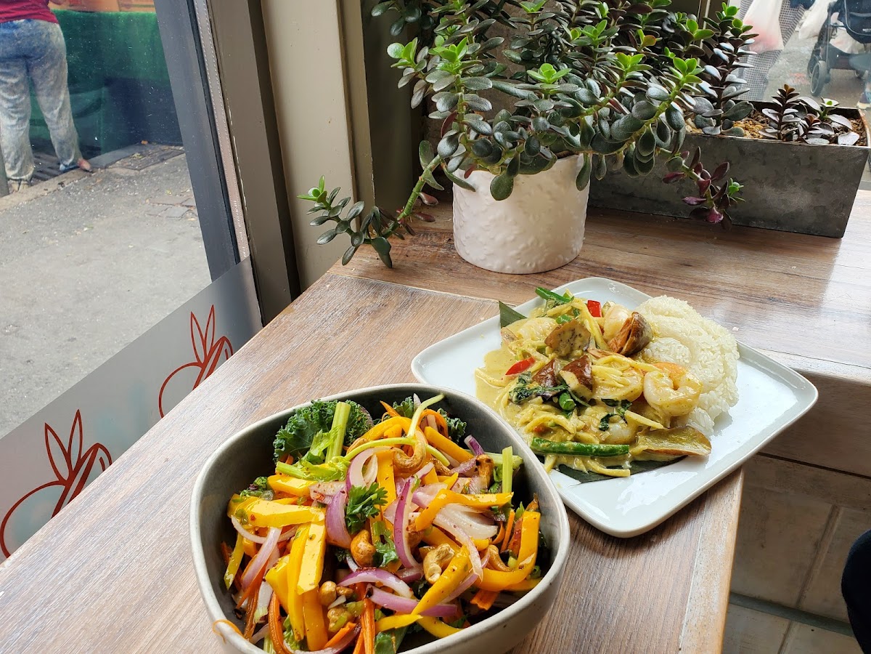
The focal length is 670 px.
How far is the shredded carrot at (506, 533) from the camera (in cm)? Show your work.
Edge pixels: (513, 510), (502, 551)
Physical size: about 3.4 cm
Size in the image = sqrt((513 - 502)^2 + (551 - 510)^2) = 42 px
Distance from the camera = focal length * physical size / size in the image = 670 * 3.4 / 42 = 54.2 cm
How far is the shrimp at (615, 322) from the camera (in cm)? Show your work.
Edge pixels: (625, 307), (603, 338)
Physical size: about 4.9 cm
Size in the image = sqrt((625 - 603)^2 + (338 - 307)^2) = 38 px
Distance from the camera = focal length * physical size / size in the image = 670 * 4.9 / 38 = 86.4 cm
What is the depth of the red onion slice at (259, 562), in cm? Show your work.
Edge pixels: (280, 528), (243, 590)
Physical size: about 5.6 cm
Size in the image = sqrt((280 - 243)^2 + (590 - 528)^2) = 72 px
Distance from the camera = focal length * physical size / size in the image = 670 * 5.6 / 72 = 52.1 cm
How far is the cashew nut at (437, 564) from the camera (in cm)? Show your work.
Edge pixels: (449, 544), (425, 579)
Physical size: about 3.2 cm
Size in the image = sqrt((449 - 425)^2 + (579 - 544)^2) = 42 px
Distance from the camera = focal length * physical size / size in the image = 670 * 3.2 / 42 = 51.0 cm
